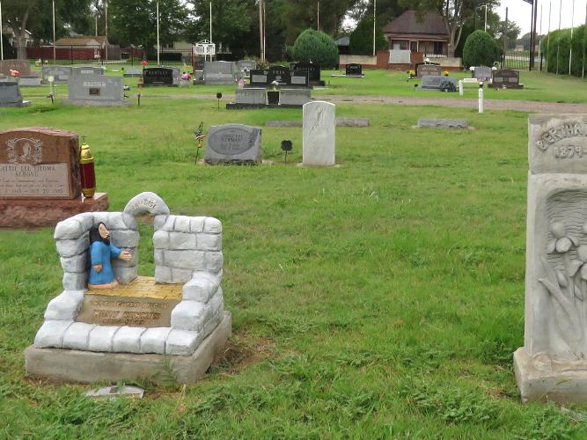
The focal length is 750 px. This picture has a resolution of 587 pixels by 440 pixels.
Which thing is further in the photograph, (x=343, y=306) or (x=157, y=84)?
(x=157, y=84)

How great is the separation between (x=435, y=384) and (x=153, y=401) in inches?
65.4

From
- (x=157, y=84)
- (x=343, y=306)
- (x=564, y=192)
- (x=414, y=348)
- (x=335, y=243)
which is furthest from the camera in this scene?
(x=157, y=84)

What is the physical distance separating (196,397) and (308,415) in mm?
693

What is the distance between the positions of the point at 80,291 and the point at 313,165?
836 centimetres

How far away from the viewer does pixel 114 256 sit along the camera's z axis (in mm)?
5194

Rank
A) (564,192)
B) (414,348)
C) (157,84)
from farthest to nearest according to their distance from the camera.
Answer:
(157,84), (414,348), (564,192)

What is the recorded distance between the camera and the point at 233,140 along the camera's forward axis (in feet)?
43.5

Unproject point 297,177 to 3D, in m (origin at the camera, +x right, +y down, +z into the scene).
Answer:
(0.07, -0.68, 11.95)

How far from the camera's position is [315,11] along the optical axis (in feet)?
236

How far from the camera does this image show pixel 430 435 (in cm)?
389

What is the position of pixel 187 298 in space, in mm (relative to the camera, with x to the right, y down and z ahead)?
(-682, 510, 4870)

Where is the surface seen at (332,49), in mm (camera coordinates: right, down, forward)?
(2506, -11003, 48218)

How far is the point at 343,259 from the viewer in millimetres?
7271

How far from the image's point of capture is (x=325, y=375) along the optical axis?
464 centimetres

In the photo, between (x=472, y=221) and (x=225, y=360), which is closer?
(x=225, y=360)

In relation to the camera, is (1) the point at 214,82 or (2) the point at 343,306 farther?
(1) the point at 214,82

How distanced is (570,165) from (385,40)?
6646 cm

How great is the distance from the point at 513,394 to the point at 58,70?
3877 centimetres

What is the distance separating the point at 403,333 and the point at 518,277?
1886 millimetres

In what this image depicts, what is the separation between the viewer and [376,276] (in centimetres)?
670

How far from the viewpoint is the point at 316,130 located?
1300 cm

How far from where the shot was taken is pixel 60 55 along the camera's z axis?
79.3 meters
